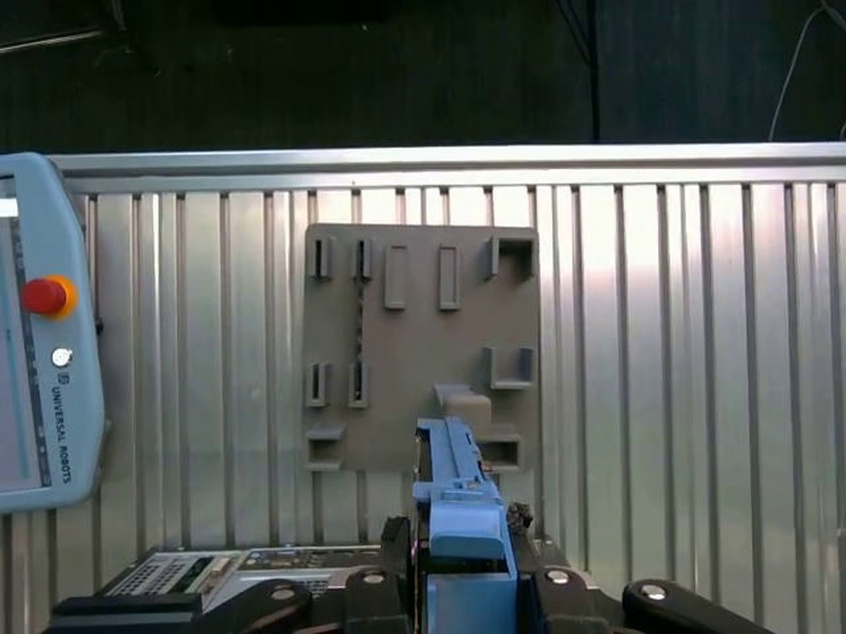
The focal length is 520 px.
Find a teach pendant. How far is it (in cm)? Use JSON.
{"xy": [41, 370], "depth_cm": 42.4}
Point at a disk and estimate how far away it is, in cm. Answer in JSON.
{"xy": [456, 510], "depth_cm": 13.1}
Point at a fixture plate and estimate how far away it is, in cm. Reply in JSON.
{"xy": [423, 344], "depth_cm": 46.1}
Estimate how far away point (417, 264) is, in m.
0.461
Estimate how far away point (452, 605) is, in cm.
11.6
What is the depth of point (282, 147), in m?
1.297
